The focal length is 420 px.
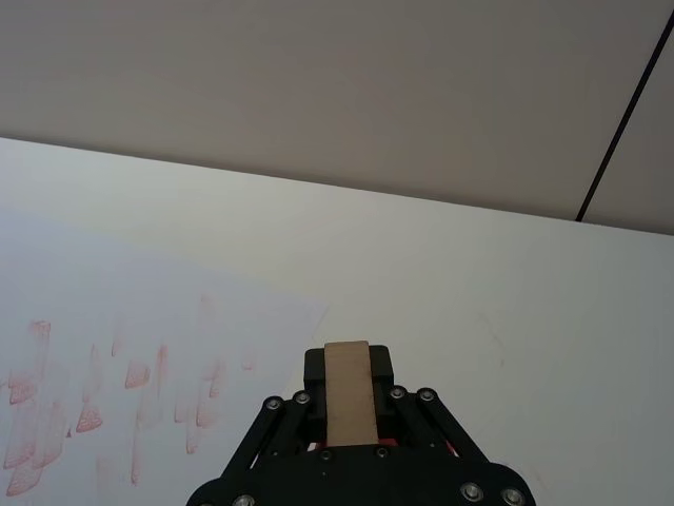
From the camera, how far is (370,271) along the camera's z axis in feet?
0.981

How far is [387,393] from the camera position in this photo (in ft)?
0.473

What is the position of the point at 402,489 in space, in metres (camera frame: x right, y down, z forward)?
(0.015, 0.056, 0.097)

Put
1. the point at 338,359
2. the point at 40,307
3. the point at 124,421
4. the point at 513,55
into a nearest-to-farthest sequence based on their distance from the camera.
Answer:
the point at 338,359, the point at 124,421, the point at 40,307, the point at 513,55

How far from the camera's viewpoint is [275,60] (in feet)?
1.135

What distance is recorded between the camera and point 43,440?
203mm

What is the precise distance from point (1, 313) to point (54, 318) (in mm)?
35

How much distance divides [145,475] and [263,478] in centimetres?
12.6

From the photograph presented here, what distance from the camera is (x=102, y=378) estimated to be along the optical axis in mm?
229

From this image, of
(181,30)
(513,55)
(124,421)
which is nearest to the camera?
(124,421)

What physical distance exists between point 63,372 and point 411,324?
20.5cm

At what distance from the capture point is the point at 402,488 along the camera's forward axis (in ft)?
0.319

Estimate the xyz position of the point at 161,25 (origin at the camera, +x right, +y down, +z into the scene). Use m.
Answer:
(-0.152, -0.195, 0.352)

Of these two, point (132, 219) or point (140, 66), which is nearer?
point (132, 219)

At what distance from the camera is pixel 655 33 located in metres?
0.279

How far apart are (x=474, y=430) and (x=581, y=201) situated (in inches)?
9.49

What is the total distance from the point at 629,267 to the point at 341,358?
271 millimetres

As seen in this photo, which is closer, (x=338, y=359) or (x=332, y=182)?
(x=338, y=359)

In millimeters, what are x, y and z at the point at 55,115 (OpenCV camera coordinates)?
(-296, -143, 427)

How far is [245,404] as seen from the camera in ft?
0.725

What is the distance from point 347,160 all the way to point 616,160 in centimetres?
22.3

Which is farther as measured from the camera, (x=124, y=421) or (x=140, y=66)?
(x=140, y=66)

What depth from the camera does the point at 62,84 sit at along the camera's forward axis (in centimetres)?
40.4
